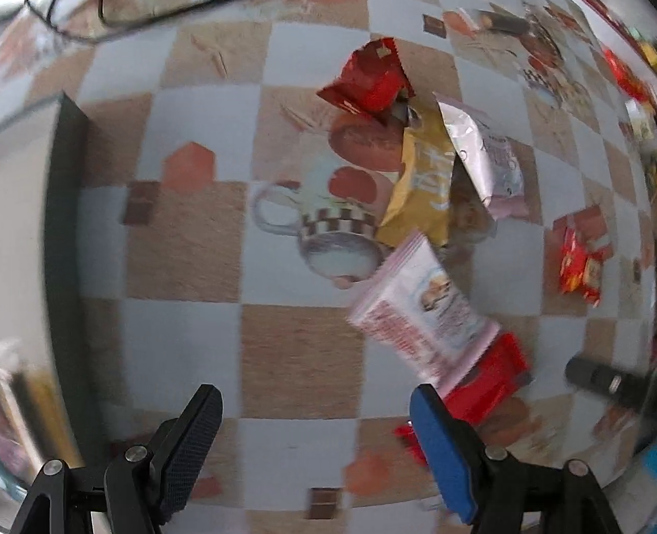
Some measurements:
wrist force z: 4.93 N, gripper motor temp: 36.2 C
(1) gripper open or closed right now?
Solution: Open
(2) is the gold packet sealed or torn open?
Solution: Looks sealed
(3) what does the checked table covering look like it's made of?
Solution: Plastic or vinyl, by the look of it
(4) Using depth, how far is the pink-white packet seen at (419, 312) from the spot seen at (486, 378) in inches?
Solution: Close to 2.8 inches.
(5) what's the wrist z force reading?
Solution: The wrist z force is 4.93 N.
(6) Judge whether the grey tray seen at (62, 245) lies more than 8.9 inches away from the camera. Write 1 for yes and 0 for no.
Solution: 0
